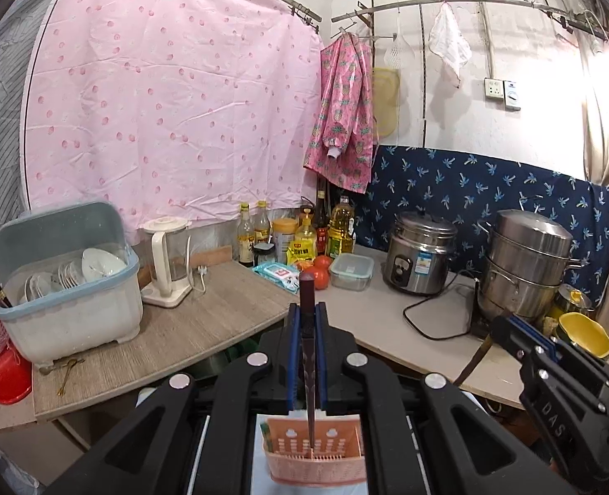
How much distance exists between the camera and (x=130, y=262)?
473 mm

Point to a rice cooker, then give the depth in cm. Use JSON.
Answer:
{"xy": [421, 256], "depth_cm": 77.6}

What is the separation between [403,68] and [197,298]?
134.3cm

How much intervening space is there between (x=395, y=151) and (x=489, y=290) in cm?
71.8

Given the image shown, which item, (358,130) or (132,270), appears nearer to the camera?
(132,270)

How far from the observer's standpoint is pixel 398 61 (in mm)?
967

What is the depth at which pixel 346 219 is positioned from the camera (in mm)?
1029

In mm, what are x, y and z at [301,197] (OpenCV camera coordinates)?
(-13, -235, 1174)

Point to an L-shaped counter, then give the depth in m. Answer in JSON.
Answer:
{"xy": [208, 327], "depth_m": 0.592}

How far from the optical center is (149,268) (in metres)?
0.73

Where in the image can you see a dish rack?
(68, 293)

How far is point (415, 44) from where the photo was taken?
87.0cm

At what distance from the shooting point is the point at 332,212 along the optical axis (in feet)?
3.40

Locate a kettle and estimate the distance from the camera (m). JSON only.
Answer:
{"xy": [169, 265], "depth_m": 0.648}

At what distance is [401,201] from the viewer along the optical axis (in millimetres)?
1082

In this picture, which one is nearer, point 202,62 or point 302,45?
point 202,62

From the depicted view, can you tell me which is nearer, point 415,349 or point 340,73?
point 415,349

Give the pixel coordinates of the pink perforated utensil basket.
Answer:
(318, 463)

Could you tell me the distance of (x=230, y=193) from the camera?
2.968 ft

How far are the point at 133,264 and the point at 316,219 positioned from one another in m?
0.79

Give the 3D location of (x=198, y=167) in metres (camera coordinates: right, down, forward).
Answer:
(-0.353, -0.264, 0.770)

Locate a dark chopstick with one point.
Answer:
(308,347)

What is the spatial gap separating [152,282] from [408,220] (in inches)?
33.49
